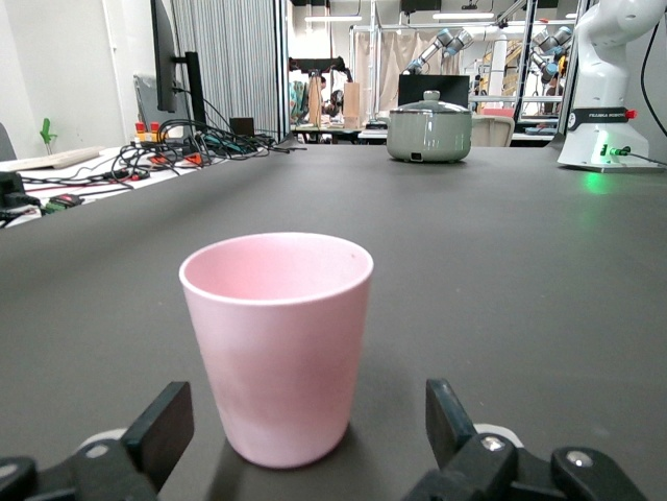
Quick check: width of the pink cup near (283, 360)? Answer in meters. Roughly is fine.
Around 0.06 m across.
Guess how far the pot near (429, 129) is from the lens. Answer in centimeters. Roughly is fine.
109 cm from the camera.
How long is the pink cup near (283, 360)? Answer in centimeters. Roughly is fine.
Roughly 10 cm.
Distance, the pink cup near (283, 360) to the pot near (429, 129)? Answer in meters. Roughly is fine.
Best guess: 1.06 m.
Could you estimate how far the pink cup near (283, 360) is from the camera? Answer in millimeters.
136 mm from the camera.
